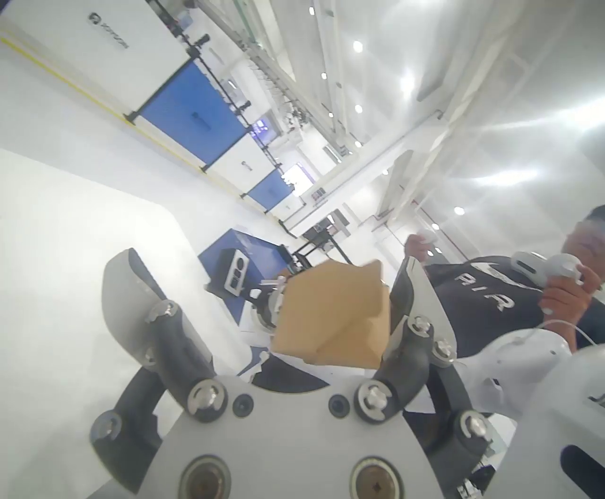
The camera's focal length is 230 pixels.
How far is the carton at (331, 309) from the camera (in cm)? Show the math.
True size ≈ 9.2 cm
Endpoints: (328, 365), (335, 261)
Size in pixels = √((335 - 328)² + (365 - 261)²) = 104 px
Distance = focal length × true size / size in pixels = 230 × 9.2 / 104 = 20.3 cm
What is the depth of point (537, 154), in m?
4.071
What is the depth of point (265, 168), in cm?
487.8
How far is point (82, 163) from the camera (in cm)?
160.2
